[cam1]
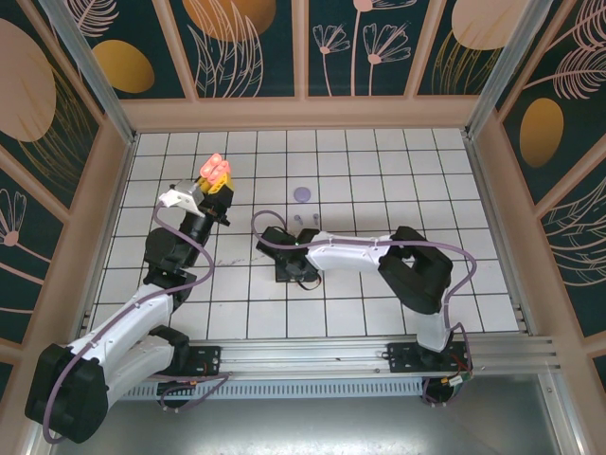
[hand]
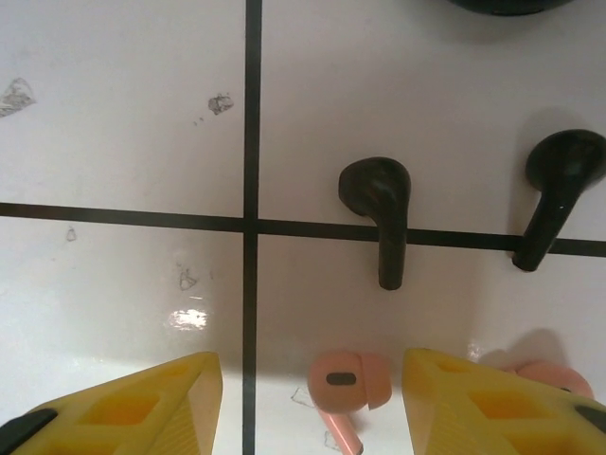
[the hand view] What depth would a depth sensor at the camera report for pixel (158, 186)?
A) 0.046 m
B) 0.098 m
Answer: B
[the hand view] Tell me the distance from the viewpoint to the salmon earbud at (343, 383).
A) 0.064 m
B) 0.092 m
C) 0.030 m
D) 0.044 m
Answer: B
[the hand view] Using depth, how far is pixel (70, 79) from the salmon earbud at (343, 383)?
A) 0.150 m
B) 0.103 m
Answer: B
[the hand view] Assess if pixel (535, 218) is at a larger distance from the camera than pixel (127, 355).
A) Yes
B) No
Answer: B
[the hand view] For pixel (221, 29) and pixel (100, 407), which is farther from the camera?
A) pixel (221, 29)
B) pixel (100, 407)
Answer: A
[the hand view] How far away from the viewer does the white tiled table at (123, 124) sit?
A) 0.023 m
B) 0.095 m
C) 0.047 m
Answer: B
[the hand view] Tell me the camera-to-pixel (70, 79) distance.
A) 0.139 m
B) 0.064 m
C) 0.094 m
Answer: C
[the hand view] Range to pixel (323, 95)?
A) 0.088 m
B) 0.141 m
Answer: A
